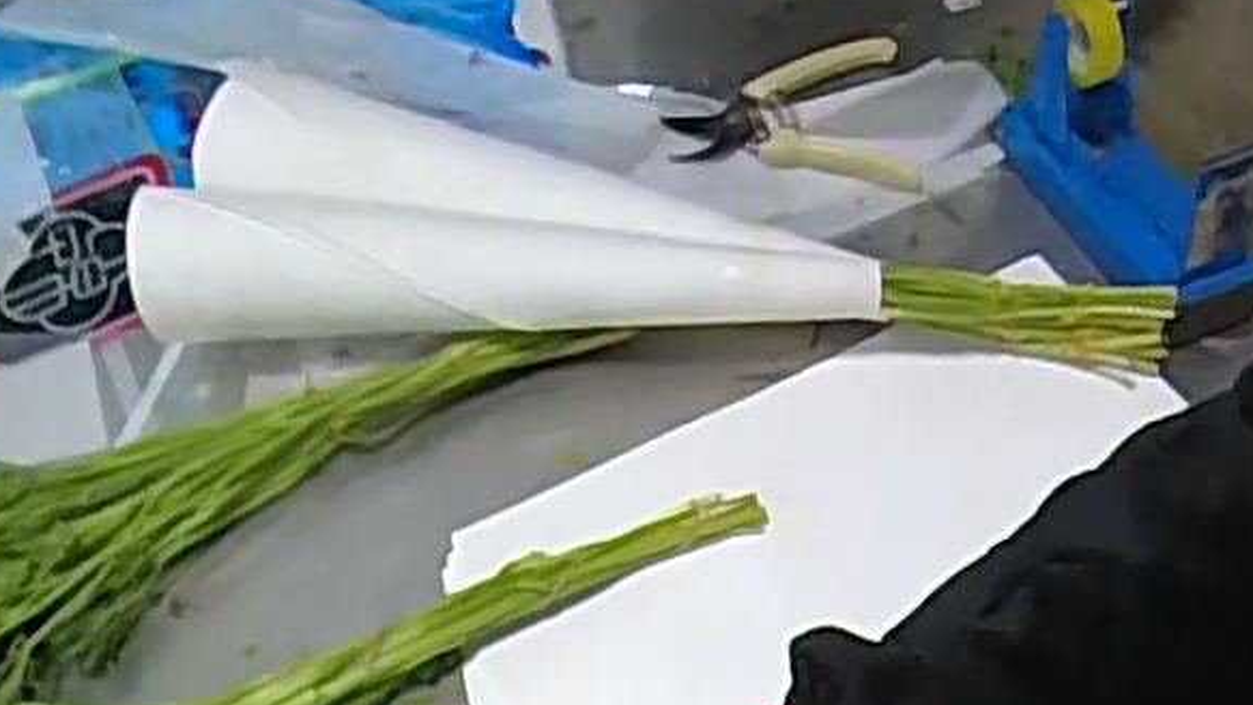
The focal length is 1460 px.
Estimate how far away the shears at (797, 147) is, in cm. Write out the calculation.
Edges: (673, 159), (907, 160)
Actual size across the line of sight ≈ 15.2 cm
Size in pixels = √((907 − 673)² + (160 − 159)²) = 234 px
Depth = focal length × actual size ÷ size in pixels = 1460 × 15.2 ÷ 234 = 94.8 cm
